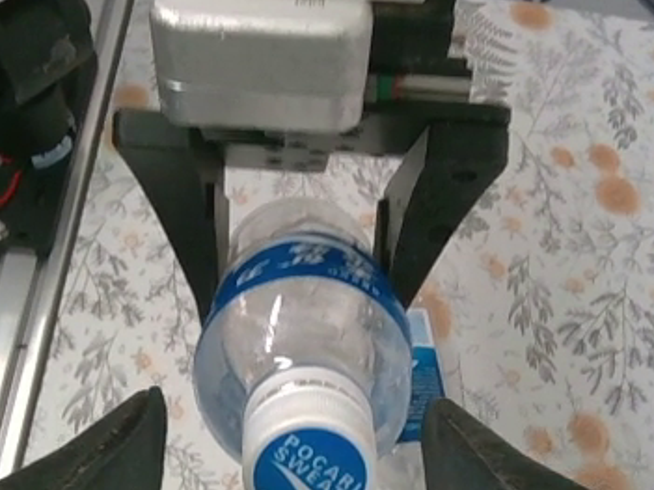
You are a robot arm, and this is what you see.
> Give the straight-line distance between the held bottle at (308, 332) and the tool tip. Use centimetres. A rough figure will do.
4 centimetres.
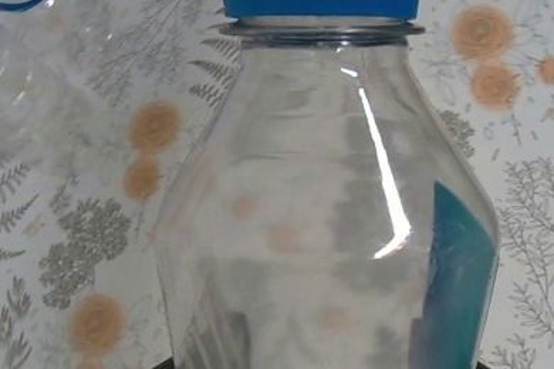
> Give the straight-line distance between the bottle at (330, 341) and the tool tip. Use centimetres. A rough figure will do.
7 centimetres.
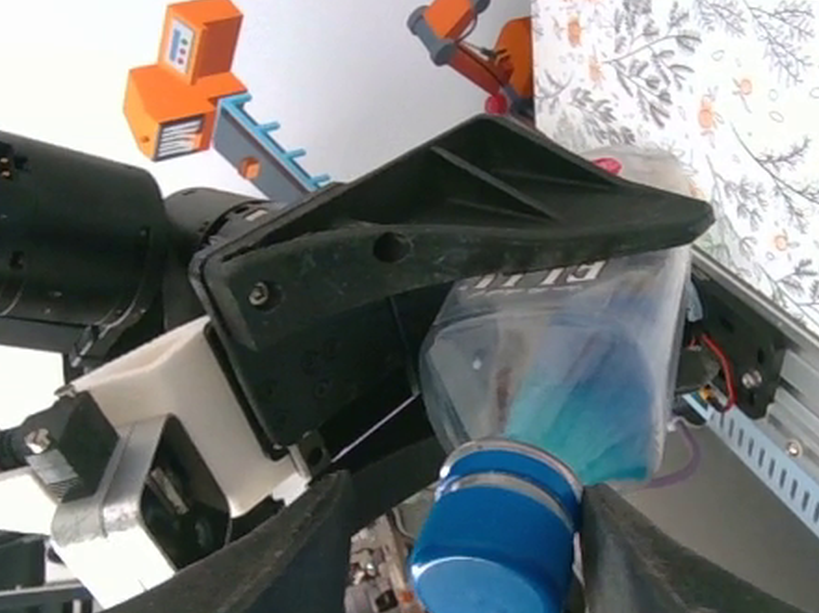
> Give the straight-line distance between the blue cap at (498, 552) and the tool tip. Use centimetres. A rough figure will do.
3 centimetres.
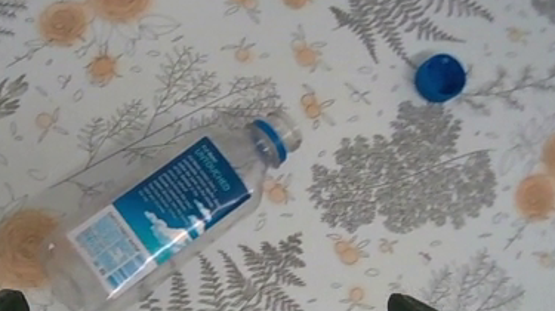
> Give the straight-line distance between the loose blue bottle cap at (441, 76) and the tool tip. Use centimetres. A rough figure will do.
31 centimetres.
